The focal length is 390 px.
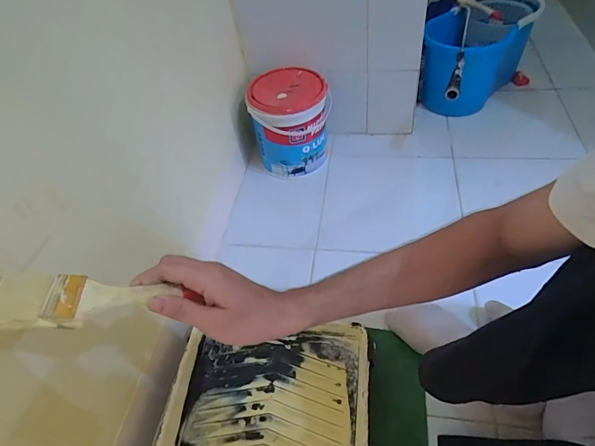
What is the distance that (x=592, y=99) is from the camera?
3.287ft

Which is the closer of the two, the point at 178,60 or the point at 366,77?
the point at 178,60

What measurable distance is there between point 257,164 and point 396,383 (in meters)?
0.62

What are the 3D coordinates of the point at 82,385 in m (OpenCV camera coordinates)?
(-0.243, 0.185, 0.443)

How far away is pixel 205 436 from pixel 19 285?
1.194ft

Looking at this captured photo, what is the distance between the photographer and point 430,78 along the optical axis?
1018 mm

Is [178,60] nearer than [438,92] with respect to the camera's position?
Yes

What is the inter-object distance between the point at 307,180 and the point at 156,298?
0.64 m

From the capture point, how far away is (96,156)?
0.61 meters

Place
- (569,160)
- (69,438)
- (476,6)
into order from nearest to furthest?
(69,438), (569,160), (476,6)

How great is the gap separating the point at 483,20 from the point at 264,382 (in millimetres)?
991

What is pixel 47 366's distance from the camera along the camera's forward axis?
15.56 inches

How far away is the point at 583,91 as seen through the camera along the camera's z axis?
1022 mm

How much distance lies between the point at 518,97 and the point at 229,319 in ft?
3.46

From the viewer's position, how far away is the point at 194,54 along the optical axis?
80.8cm

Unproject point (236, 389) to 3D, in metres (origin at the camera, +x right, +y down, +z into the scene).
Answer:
(-0.093, 0.256, 0.600)

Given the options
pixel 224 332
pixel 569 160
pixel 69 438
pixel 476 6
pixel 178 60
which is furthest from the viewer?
pixel 476 6

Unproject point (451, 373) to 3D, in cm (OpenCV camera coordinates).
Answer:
(17.7, 17.4, 45.0)

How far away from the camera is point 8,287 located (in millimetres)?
321

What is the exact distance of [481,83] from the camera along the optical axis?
1004 mm

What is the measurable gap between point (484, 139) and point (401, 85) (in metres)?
0.24

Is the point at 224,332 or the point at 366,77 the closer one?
the point at 224,332

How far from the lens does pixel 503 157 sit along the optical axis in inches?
36.07
